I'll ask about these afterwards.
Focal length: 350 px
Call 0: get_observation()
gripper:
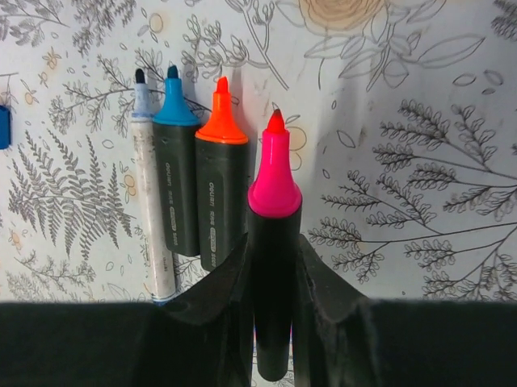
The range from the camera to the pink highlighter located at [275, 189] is 10 cm.
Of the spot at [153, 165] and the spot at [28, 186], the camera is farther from the spot at [28, 186].
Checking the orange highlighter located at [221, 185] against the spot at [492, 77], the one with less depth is the spot at [492, 77].
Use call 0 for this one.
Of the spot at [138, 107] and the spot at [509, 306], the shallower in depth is the spot at [509, 306].
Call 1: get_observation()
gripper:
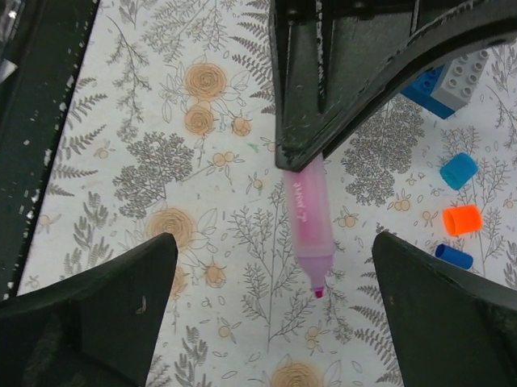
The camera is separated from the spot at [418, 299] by 10 cm.
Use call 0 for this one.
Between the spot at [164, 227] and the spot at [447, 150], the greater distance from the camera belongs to the spot at [164, 227].
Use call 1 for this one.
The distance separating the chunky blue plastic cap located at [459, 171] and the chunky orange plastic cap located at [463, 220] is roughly 5 cm.
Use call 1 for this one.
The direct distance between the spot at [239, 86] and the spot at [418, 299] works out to 29 cm.
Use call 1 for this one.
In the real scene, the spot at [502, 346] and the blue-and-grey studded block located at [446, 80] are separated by 33 cm, point to point.
